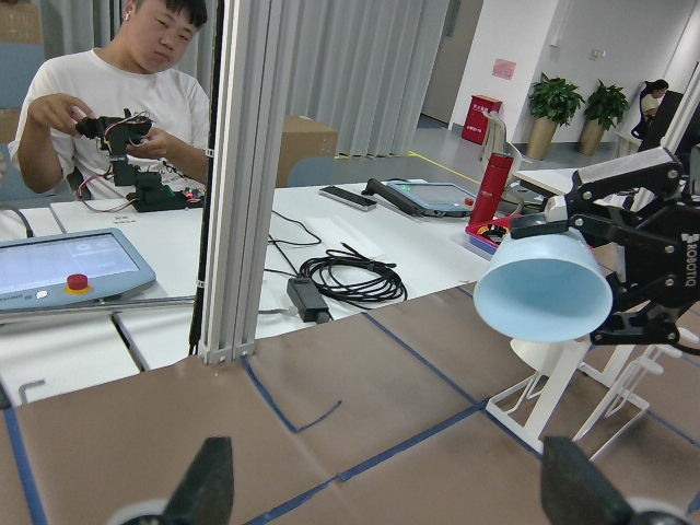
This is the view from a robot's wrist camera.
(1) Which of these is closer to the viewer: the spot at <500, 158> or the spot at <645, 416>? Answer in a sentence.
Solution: The spot at <645, 416> is the nearer one.
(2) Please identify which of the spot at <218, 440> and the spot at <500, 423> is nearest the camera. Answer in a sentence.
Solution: The spot at <218, 440> is closer to the camera.
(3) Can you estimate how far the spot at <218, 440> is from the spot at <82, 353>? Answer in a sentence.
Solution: It comes to 26.4 inches.
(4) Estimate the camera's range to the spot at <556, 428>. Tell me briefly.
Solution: 26.2 inches from the camera.
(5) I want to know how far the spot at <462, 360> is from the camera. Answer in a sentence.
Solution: It's about 29.8 inches away.
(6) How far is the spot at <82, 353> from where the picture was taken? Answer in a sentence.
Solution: The camera is 28.0 inches from the spot at <82, 353>.
